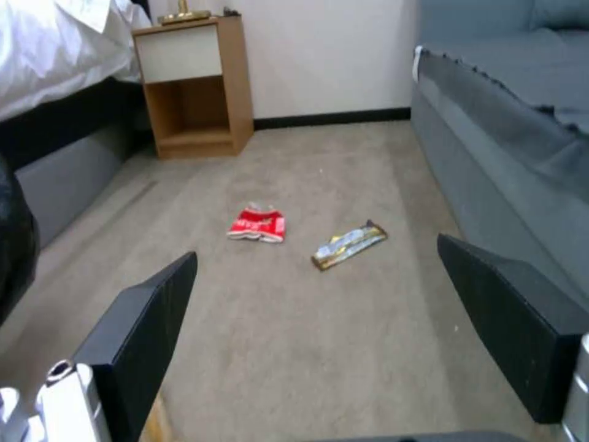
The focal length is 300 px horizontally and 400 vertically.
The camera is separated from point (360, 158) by 121.4 cm.
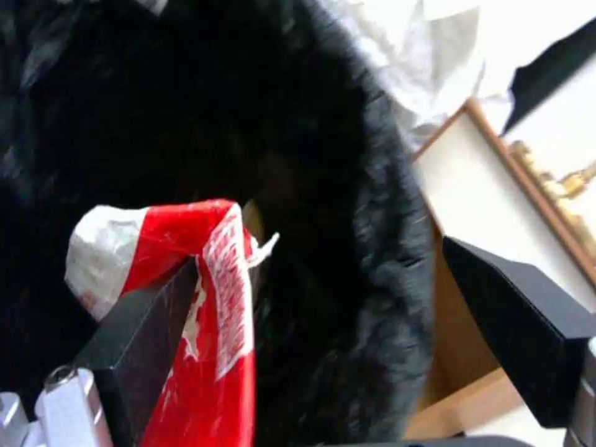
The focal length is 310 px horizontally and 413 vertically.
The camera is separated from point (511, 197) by 54.5 cm.
